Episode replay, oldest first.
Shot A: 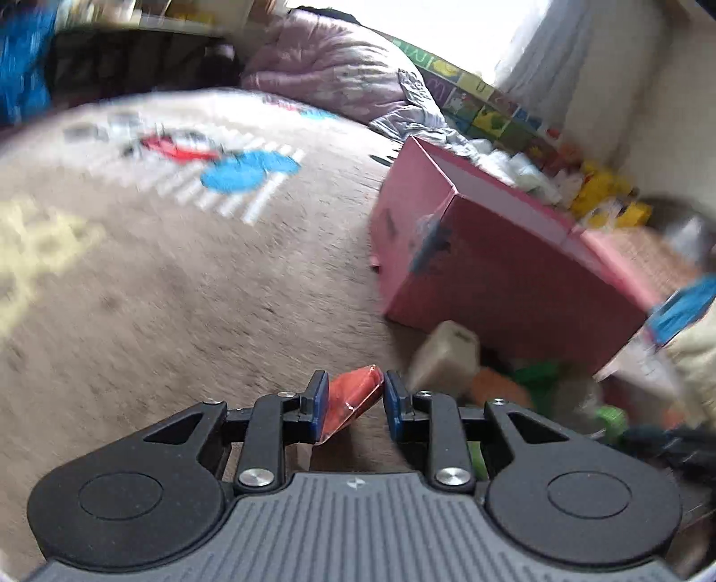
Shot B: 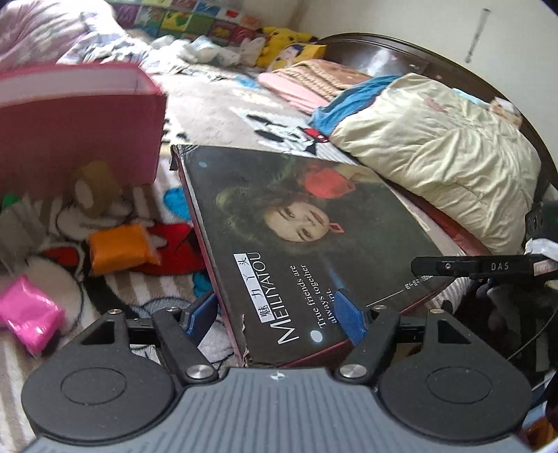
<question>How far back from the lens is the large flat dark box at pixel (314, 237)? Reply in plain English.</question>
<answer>About 17.8 centimeters from the camera.</answer>
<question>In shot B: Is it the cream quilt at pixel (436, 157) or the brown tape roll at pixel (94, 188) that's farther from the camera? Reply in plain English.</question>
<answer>The cream quilt, by depth.</answer>
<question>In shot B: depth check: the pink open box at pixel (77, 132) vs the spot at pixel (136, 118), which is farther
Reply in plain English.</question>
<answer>Farther: the spot at pixel (136, 118)</answer>
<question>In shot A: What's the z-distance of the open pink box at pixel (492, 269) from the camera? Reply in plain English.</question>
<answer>Roughly 21.5 centimeters from the viewpoint.</answer>
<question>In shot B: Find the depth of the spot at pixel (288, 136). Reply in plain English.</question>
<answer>It's 57.3 centimeters away.</answer>
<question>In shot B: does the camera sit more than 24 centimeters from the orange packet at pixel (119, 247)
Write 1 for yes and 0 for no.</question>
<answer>0</answer>
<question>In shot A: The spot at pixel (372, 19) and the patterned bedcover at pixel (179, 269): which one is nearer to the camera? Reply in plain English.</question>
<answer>Closer: the patterned bedcover at pixel (179, 269)</answer>
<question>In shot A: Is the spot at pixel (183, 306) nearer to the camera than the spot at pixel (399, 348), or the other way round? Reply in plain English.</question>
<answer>Looks like the spot at pixel (183, 306).</answer>
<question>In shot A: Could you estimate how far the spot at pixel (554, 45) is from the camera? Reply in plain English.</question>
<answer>111.2 centimeters.</answer>
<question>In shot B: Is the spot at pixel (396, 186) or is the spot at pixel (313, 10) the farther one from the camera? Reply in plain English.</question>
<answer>It's the spot at pixel (313, 10).</answer>
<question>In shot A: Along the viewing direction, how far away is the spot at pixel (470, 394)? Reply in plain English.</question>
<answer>Roughly 19.9 centimeters.</answer>
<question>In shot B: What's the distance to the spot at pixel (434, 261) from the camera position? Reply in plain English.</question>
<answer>19.3 centimeters, roughly.</answer>
